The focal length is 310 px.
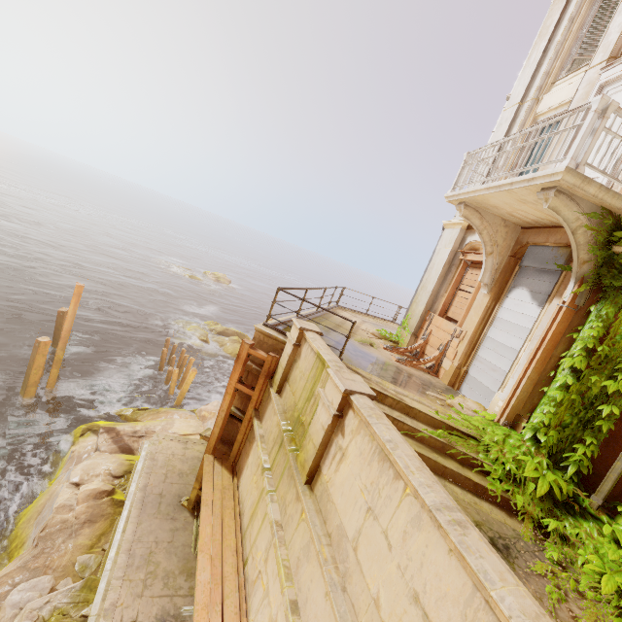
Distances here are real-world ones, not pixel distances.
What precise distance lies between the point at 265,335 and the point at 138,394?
556 inches

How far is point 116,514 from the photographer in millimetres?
8531

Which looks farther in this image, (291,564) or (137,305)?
(137,305)

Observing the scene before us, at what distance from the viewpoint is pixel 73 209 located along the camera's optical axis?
7006 centimetres

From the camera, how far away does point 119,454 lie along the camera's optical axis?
1083 centimetres

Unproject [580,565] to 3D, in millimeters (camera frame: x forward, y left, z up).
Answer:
(4117, -3570, -3365)

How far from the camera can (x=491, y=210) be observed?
25.0 ft

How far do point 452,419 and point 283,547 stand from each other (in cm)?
390

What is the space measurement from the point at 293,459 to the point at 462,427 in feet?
11.0

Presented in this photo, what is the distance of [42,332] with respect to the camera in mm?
19844

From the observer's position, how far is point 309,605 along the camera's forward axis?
3.44 m

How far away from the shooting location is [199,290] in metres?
43.8

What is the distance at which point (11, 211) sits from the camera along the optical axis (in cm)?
4709

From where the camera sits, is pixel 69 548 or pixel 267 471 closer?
pixel 267 471

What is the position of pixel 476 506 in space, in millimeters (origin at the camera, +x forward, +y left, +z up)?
(4719, -2514, -2971)

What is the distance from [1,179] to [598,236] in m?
107

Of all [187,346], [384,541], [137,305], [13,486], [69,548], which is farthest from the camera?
[137,305]

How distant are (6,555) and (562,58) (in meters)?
20.4

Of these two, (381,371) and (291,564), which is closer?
(291,564)

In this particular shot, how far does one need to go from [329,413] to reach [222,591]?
3.82 meters

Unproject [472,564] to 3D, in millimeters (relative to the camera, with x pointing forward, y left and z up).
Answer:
(2078, -1081, -1692)

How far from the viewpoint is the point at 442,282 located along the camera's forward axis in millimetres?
10617

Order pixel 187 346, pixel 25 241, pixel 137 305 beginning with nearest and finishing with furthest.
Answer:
pixel 187 346
pixel 137 305
pixel 25 241
